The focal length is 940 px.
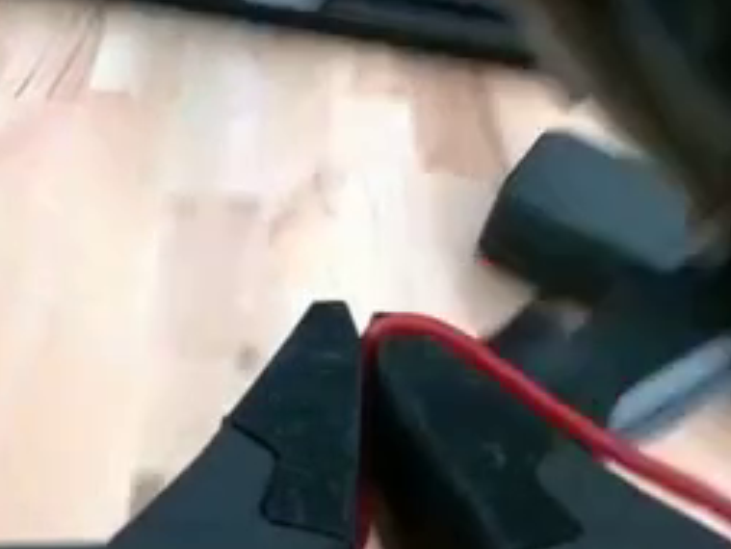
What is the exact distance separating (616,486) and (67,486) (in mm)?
234

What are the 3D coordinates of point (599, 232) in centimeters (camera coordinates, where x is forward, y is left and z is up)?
(37.1, -8.9, 1.7)

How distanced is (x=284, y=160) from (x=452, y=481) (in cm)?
34.1

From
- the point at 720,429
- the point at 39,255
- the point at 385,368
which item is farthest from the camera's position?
the point at 720,429

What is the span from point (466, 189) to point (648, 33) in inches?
11.40

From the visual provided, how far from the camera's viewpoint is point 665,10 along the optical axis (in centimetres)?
13.1

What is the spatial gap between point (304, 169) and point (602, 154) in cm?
12.7

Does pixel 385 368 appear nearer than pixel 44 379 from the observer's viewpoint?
Yes

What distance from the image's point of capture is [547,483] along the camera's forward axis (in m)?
0.069

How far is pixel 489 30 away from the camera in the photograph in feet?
1.659

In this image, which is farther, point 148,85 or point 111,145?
point 148,85

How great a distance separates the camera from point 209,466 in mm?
69

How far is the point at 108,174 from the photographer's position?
0.367 m

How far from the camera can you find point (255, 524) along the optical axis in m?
0.061

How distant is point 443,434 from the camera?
7.7cm

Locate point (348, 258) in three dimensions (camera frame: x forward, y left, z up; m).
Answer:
(0.372, 0.008, 0.007)

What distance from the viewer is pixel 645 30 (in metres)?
0.134
